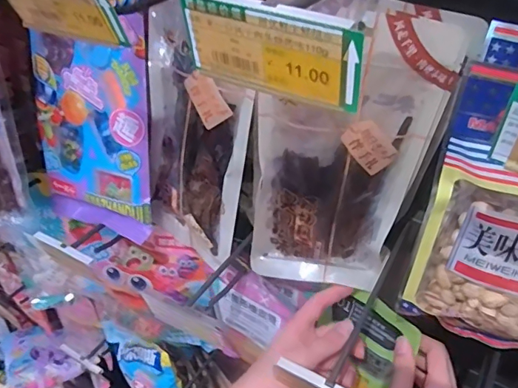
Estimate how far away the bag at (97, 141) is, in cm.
48.5
